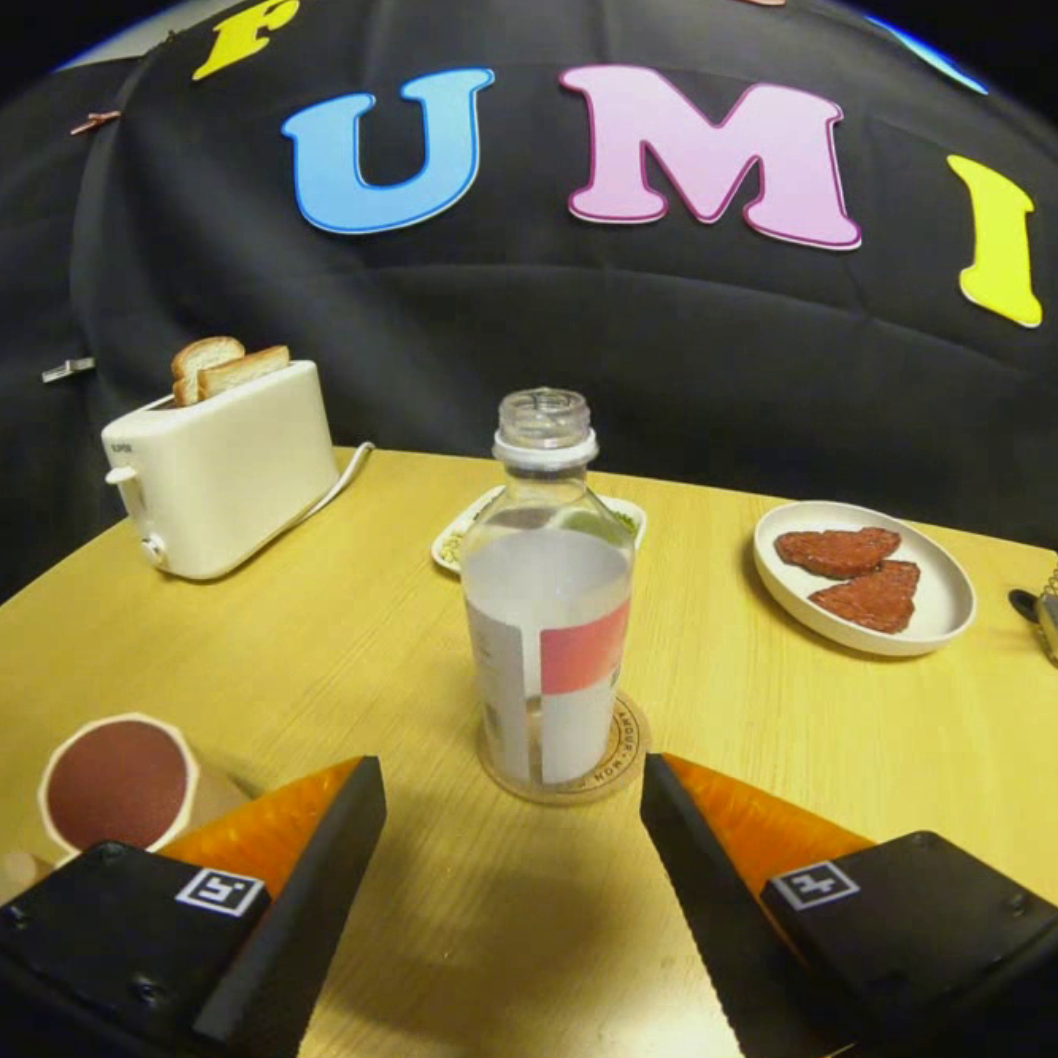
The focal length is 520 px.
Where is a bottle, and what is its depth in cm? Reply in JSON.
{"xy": [548, 600], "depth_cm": 15.1}
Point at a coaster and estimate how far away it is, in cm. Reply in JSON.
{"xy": [621, 759], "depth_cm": 23.3}
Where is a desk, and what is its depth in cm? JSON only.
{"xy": [379, 632], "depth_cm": 34.2}
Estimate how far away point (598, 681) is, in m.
0.179
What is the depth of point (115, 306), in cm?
66.1
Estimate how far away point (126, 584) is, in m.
0.419
